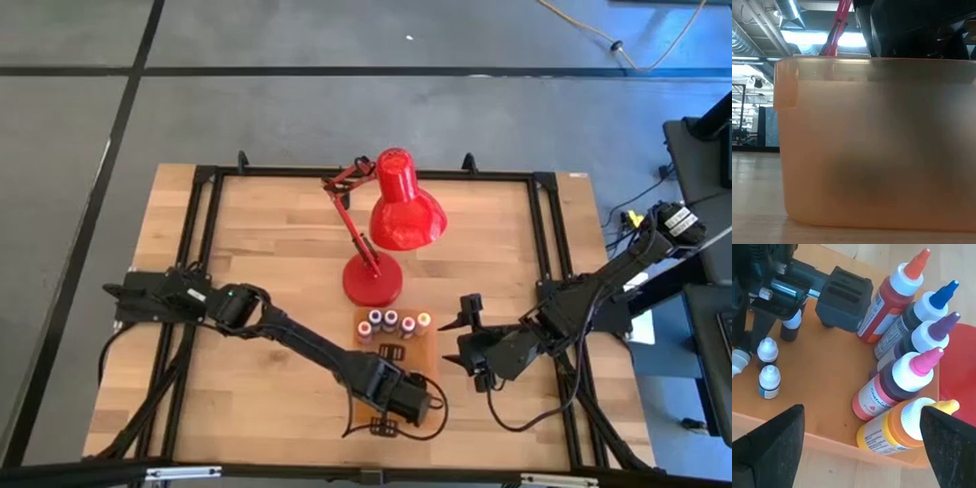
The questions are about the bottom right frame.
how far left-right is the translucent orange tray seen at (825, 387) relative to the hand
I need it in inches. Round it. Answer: Left by 1 inch.
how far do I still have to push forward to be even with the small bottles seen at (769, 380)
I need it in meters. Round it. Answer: About 0.09 meters.
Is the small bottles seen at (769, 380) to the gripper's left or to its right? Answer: Left.
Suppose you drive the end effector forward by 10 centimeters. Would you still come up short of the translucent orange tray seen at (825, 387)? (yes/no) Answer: Yes.
